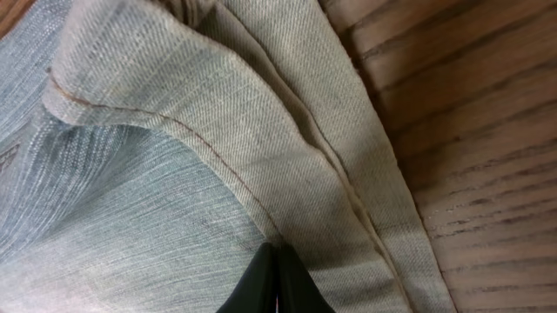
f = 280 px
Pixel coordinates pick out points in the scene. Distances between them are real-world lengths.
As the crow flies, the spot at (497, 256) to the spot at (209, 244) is ten centimetres.
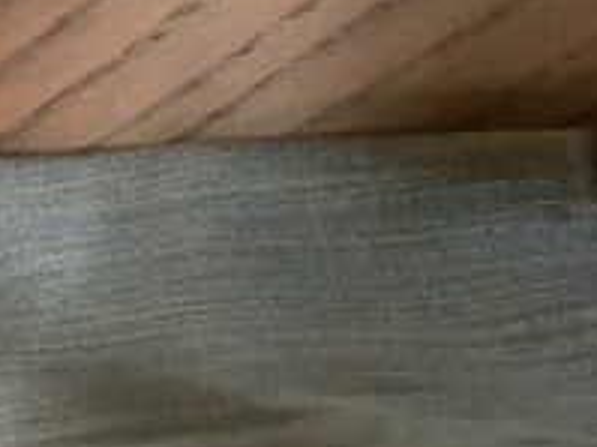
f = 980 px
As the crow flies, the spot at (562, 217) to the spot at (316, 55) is five centimetres.
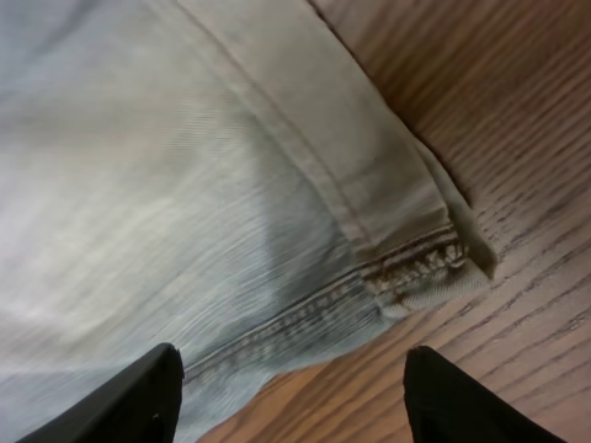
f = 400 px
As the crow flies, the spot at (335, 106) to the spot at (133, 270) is twelve centimetres.
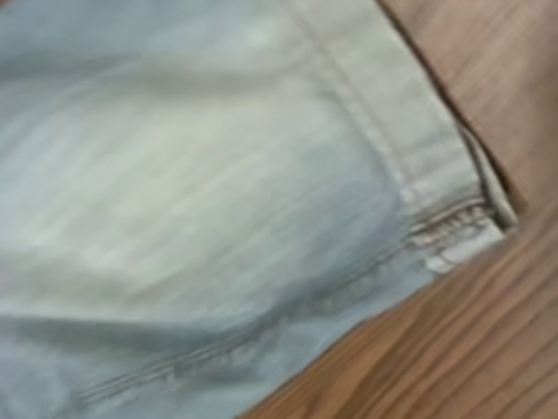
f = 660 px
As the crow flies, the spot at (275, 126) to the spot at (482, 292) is eleven centimetres.
